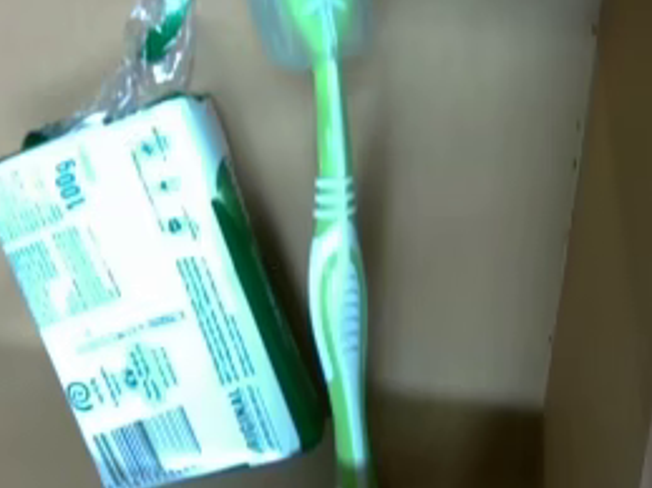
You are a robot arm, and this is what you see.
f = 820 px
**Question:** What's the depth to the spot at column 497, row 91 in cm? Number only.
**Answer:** 20.0

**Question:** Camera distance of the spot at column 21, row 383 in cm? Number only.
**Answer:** 22.5

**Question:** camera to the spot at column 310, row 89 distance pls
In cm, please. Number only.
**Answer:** 20.6

